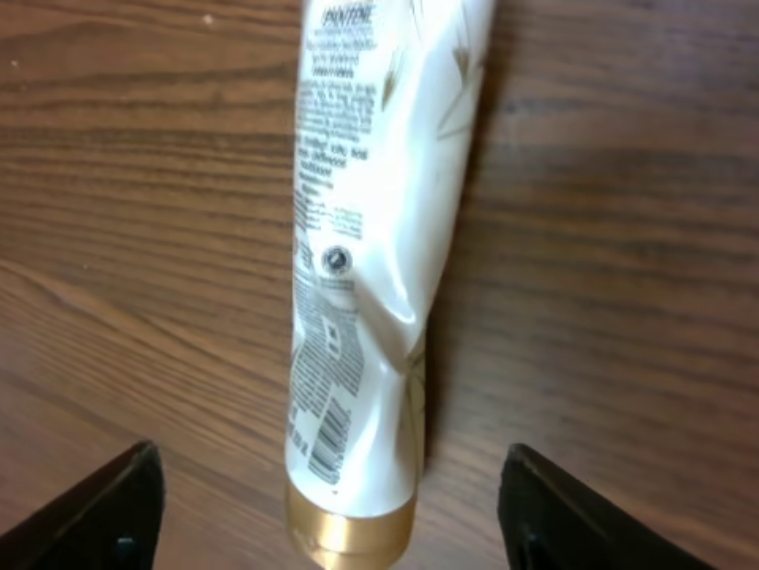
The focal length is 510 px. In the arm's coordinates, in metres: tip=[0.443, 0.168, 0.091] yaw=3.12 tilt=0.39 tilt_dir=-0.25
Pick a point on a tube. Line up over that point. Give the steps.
Tube: at (391, 68)
Where the gripper would land: (399, 353)
Gap right in the image: about -0.005 m
Gap up in the image: about 0.071 m
Image right, in the arm's axes = (cos(yaw), sin(yaw)) = (cos(3.12), sin(3.12)) = (-1.000, 0.022)
Image up, in the arm's axes = (-sin(yaw), cos(yaw)) = (-0.022, -1.000)
Move = gap right * image right + gap up * image up = -0.005 * (-1.000, 0.022) + 0.071 * (-0.022, -1.000) = (0.003, -0.071) m
Target = tip + move = (0.443, 0.168) + (0.003, -0.071) = (0.446, 0.097) m
Length of the move = sqrt(0.003^2 + (-0.071)^2) = 0.071 m
Lined up before the move (within 0.02 m)? 0.071 >= 0.02, so no
